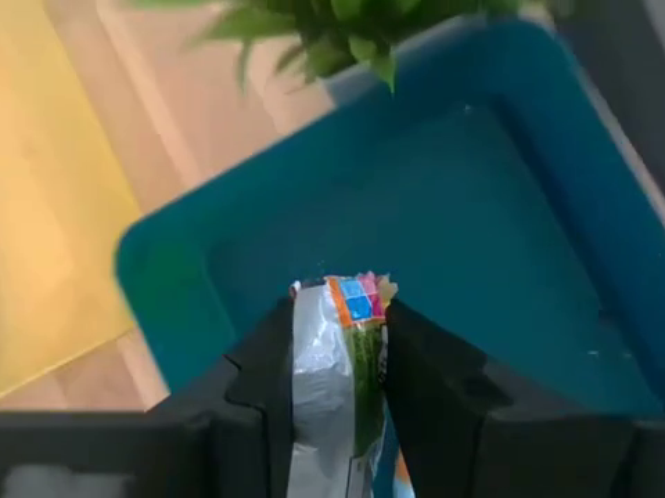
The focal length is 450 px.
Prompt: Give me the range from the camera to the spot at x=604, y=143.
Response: approx. 155 mm

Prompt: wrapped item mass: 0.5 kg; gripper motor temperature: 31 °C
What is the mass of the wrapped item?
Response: 0.5 kg

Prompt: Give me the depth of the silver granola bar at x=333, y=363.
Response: approx. 81 mm

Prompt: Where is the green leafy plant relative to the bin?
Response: The plant is next to the bin, by its upper edge.

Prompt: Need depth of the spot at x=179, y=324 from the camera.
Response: approx. 200 mm

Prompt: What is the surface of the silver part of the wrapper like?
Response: Shiny and wrinkled

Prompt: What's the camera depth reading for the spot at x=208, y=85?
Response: approx. 238 mm

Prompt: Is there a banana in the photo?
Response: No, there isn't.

